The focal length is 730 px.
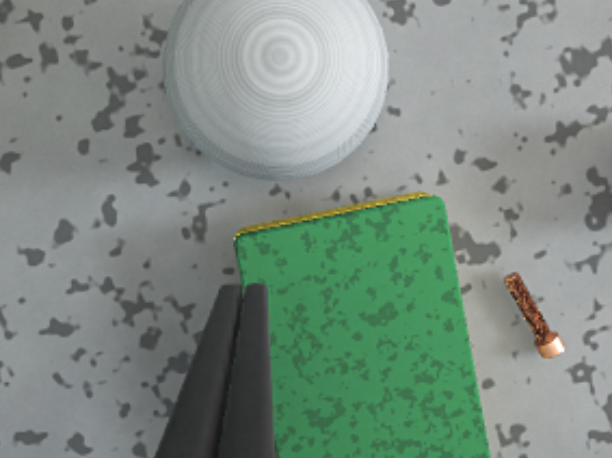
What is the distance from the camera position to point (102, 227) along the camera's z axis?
0.251 meters

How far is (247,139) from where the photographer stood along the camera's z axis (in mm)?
194

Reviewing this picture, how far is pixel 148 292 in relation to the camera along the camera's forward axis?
0.255 m

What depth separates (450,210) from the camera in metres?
0.259

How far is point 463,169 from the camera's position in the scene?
25.8 cm

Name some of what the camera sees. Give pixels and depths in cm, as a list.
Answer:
- bolt (535, 318): 25.8 cm
- ball (275, 68): 18.4 cm
- sponge (368, 368): 23.8 cm

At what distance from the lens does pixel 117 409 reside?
0.850ft

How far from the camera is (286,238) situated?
0.231 metres

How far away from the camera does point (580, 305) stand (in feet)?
0.874
